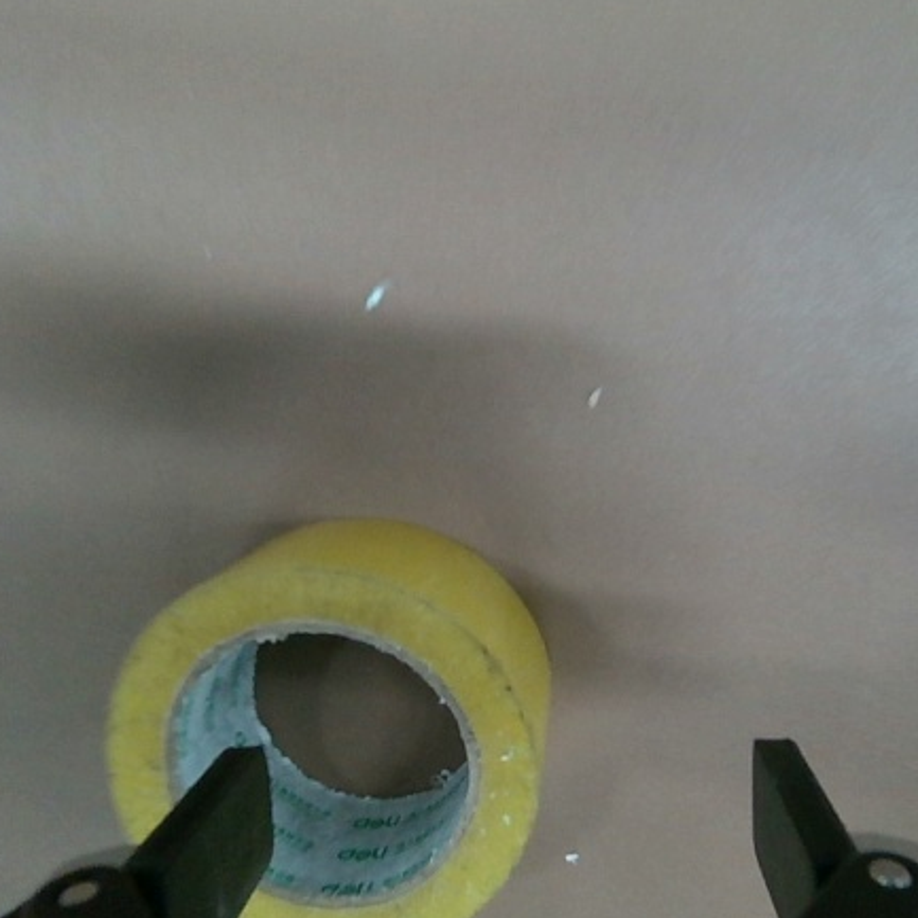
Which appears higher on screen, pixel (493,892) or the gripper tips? the gripper tips
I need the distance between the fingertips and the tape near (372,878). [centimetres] 8.4 cm
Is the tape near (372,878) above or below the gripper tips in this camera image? below
